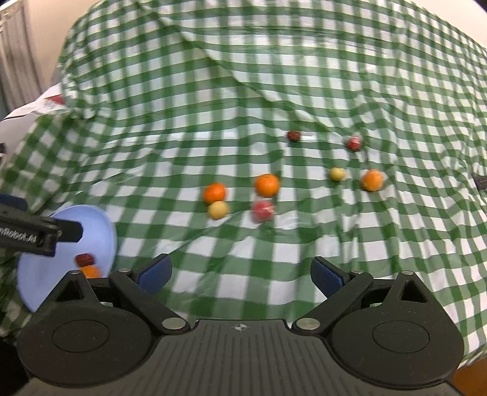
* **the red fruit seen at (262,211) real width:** 1.2 inches
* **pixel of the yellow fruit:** (218,209)
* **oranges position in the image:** (215,192)
